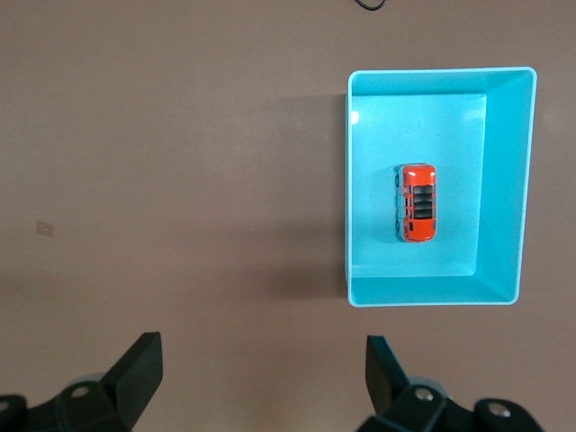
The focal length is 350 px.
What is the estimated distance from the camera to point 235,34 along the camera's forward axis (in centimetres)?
53.4

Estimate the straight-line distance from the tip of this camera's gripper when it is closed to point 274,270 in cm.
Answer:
42.8

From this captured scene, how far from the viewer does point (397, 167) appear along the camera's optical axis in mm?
555

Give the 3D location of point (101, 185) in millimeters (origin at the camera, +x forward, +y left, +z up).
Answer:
(574, 314, 52)

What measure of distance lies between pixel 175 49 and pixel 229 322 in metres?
0.46

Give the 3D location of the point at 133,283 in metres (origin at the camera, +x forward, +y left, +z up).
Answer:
(0.599, 0.271, -0.115)

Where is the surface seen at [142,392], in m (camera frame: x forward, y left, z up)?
(0.131, 0.056, -0.066)

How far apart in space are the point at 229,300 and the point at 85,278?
0.826 ft

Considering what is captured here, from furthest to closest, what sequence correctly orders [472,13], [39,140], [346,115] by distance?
[39,140] > [472,13] > [346,115]

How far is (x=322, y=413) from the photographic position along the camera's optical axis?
2.068 feet

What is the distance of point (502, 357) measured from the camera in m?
0.61

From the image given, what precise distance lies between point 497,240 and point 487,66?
10.64 inches

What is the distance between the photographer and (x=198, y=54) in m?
0.54

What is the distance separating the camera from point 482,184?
558 millimetres

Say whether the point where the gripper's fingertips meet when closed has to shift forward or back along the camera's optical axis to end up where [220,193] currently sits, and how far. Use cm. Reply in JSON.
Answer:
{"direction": "forward", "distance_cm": 40.9}

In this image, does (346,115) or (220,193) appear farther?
(220,193)

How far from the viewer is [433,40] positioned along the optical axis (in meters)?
0.53

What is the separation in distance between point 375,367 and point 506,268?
1.531 feet

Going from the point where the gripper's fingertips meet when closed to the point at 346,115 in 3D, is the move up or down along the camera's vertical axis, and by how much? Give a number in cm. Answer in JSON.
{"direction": "up", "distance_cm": 20.0}

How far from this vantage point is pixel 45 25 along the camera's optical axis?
0.54 meters

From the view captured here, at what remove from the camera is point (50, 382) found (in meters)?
0.63

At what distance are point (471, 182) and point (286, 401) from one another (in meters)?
0.50

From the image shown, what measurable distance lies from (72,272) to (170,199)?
220mm

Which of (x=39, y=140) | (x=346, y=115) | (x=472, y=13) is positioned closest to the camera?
(x=346, y=115)

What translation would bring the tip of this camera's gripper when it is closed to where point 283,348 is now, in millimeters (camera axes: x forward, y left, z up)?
(448, 2, -171)

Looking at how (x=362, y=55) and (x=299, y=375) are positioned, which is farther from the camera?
(x=299, y=375)

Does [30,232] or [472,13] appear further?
[30,232]
